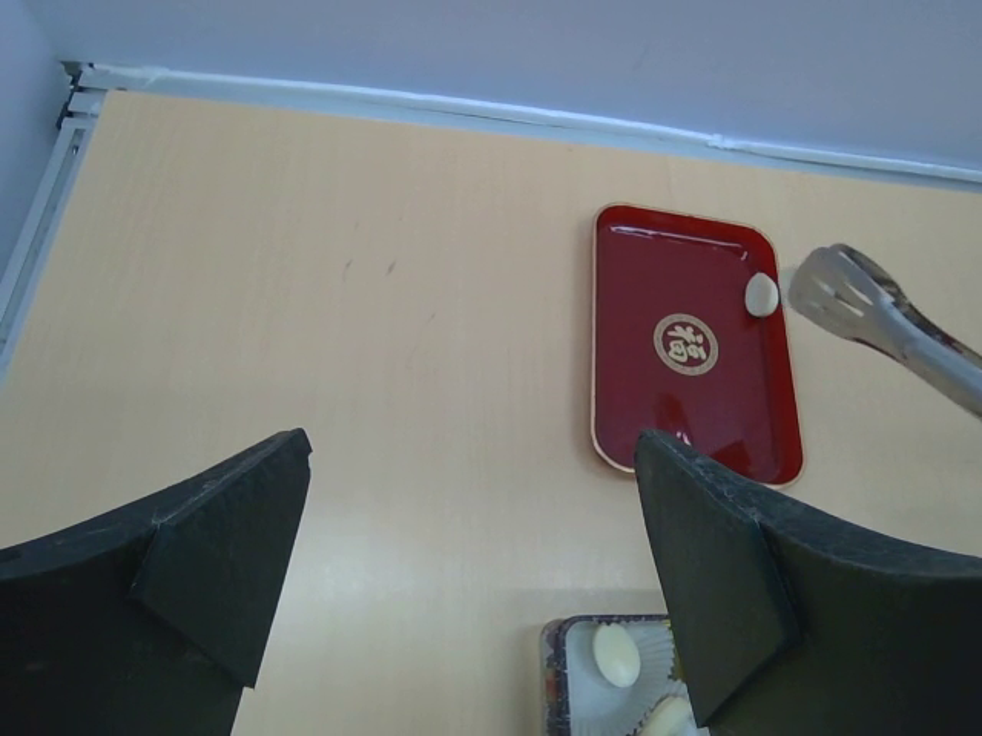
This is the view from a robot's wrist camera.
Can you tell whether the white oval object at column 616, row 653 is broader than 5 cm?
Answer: no
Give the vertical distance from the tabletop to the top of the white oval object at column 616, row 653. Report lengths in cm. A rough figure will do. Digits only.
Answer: 3
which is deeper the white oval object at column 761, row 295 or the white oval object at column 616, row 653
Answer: white oval object at column 761, row 295
